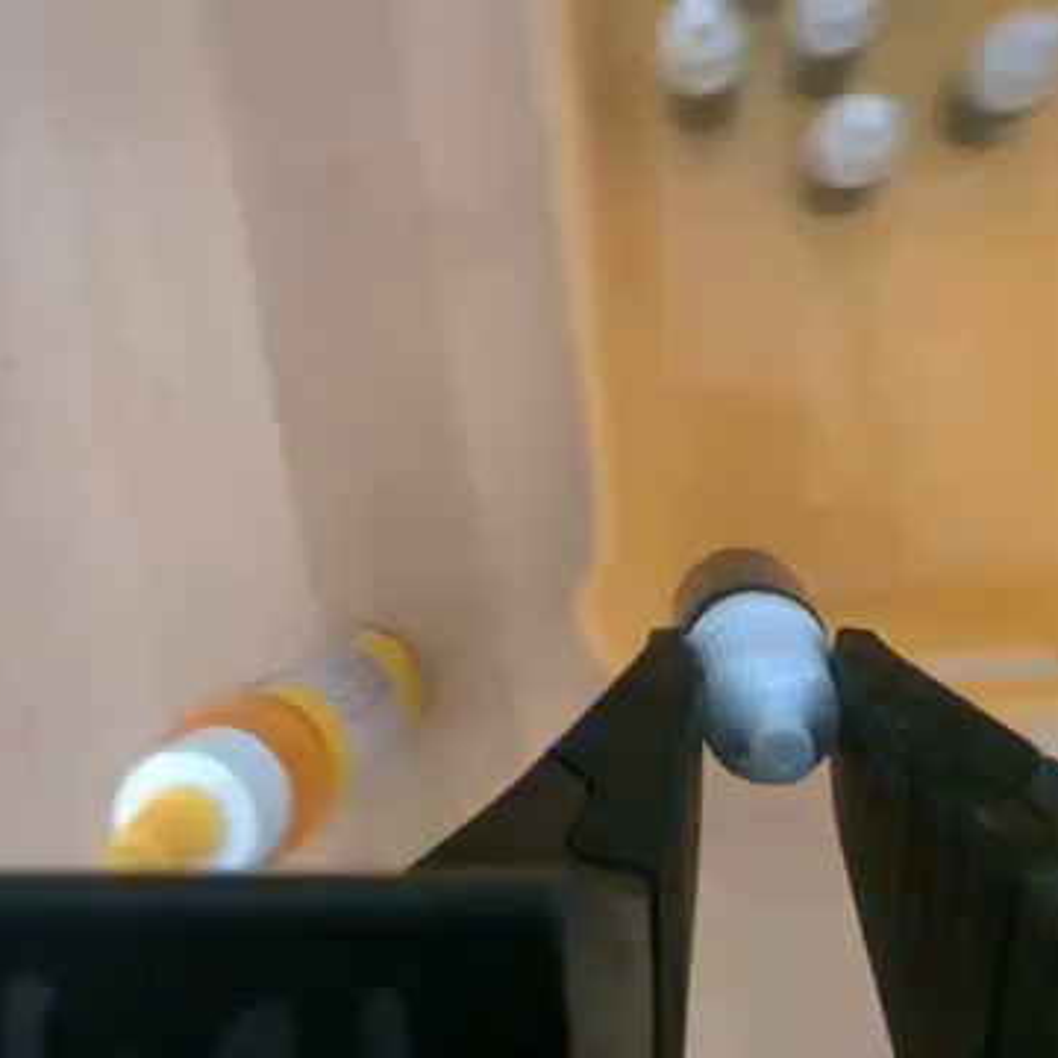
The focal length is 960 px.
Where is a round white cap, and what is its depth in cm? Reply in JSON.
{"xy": [853, 136], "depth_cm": 19.9}
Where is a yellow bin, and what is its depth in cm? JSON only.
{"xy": [991, 392], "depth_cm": 24.0}
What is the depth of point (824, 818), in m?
0.255
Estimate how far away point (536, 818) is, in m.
0.065
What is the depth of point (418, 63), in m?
0.243
